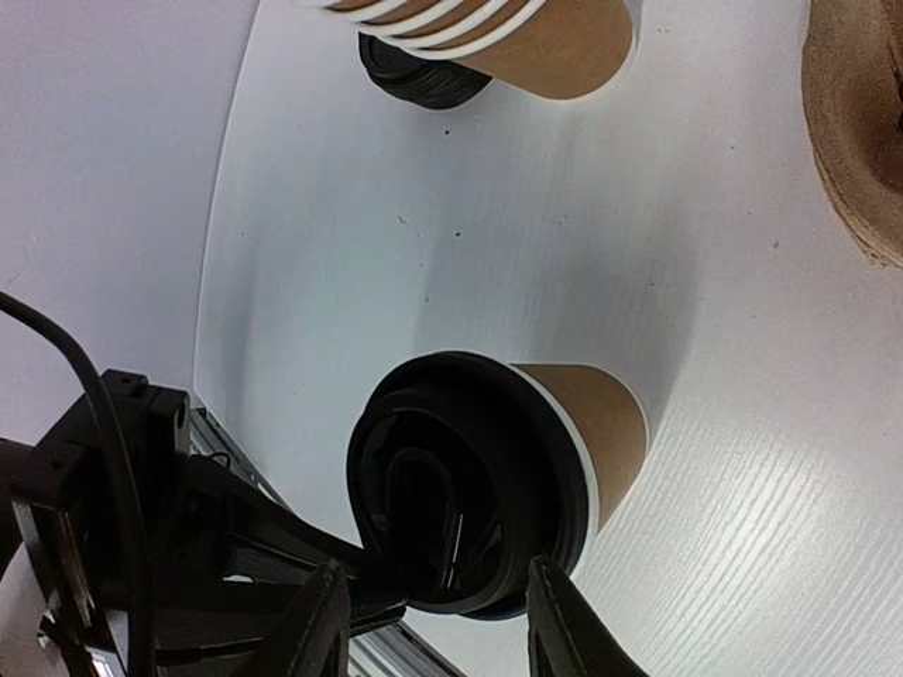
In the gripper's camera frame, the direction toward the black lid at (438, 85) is up.
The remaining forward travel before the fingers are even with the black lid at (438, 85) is 21 cm.
